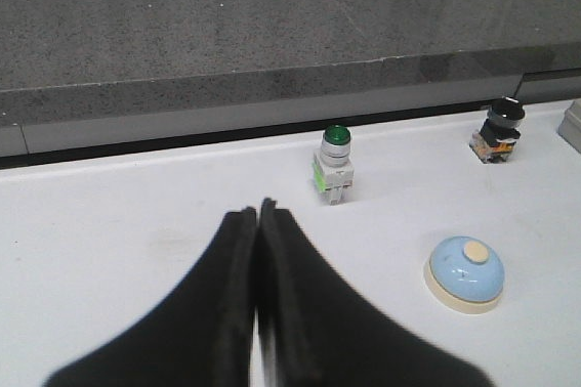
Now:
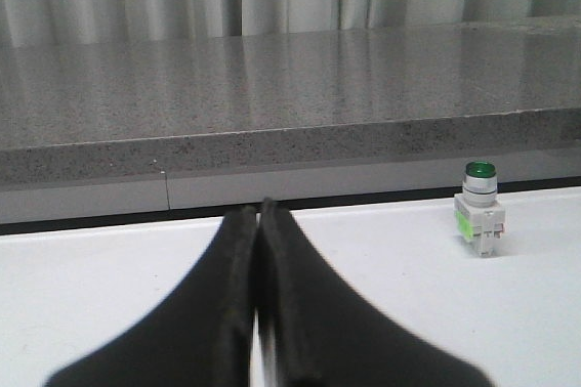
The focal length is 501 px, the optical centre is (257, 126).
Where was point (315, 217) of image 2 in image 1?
[185, 159]
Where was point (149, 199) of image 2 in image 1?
[3, 147]
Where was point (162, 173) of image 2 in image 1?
[14, 125]
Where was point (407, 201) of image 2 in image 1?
[274, 136]
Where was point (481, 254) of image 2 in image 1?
[331, 202]
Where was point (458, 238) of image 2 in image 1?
[314, 183]
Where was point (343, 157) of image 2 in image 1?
[213, 103]
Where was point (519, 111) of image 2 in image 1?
[382, 58]
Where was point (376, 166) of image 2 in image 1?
[246, 108]
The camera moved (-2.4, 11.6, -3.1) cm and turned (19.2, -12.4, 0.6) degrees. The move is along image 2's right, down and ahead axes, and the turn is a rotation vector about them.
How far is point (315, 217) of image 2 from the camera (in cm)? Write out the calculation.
In image 1: (185, 159)
Lens distortion: small
Corrected for the turn = (185, 159) rotated by (-19.2, 12.4, -0.6) degrees = (295, 338)
Parallax in y = 338 - 217 = 121 px
Pixels from centre = 338 - 126 = 212 px
Depth = (focal length · move down - pixels from centre · move ahead) / parallax = (501 · 11.6 - 212 · (-3.1)) / 121 = (5811.6 - (-657.2)) / 121 = 6468.8 / 121 = 53.5 cm
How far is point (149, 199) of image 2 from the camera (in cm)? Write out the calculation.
In image 1: (3, 147)
Lens distortion: small
Corrected for the turn = (3, 147) rotated by (-19.2, 12.4, -0.6) degrees = (117, 318)
Parallax in y = 318 - 199 = 119 px
Pixels from centre = 318 - 126 = 192 px
Depth = (focal length · move down - pixels from centre · move ahead) / parallax = (501 · 11.6 - 192 · (-3.1)) / 119 = (5811.6 - (-595.2)) / 119 = 6406.8 / 119 = 53.8 cm
